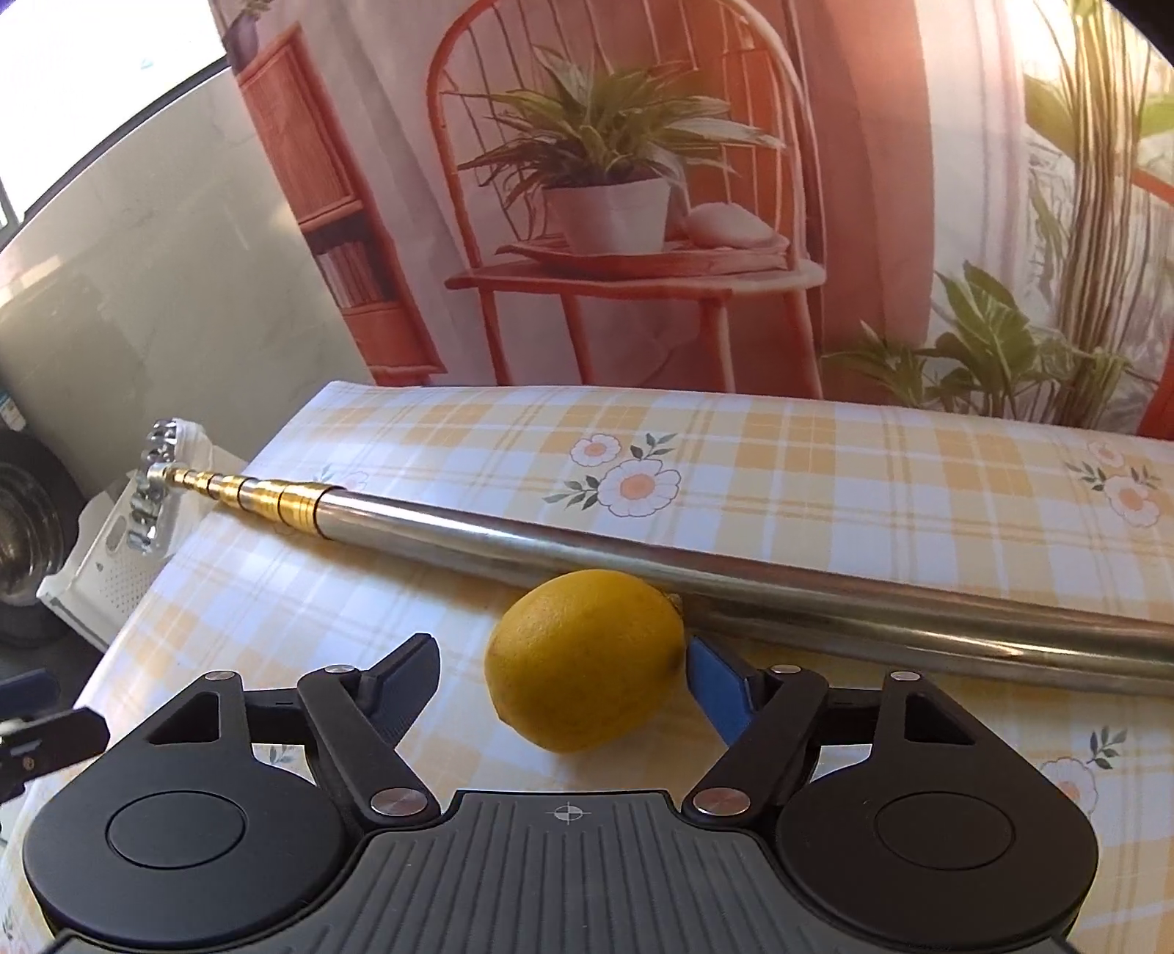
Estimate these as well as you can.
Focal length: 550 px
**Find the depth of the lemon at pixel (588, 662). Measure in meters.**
Estimated at 0.148 m.

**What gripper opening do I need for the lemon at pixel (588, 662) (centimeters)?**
I'd estimate 6.2 cm.

